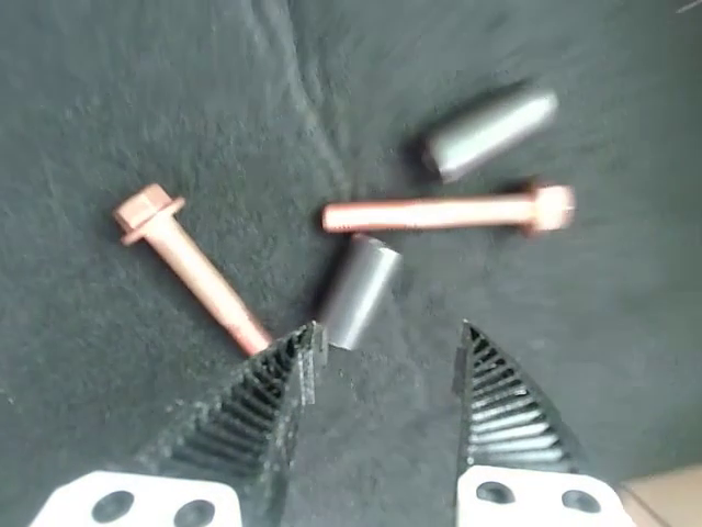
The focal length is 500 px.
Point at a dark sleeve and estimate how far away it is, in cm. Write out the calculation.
Pixel: (360, 291)
Endpoints: (331, 345), (380, 240)
Apparent size = sqrt((380 - 331)^2 + (345 - 240)^2) = 116 px
Actual size: about 4.2 cm
Distance from the camera = focal length * actual size / apparent size = 500 * 4.2 / 116 = 18.1 cm
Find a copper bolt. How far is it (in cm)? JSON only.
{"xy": [191, 267], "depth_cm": 16.6}
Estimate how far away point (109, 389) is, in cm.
18.2
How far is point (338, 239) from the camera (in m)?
0.189
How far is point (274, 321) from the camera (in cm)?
18.9
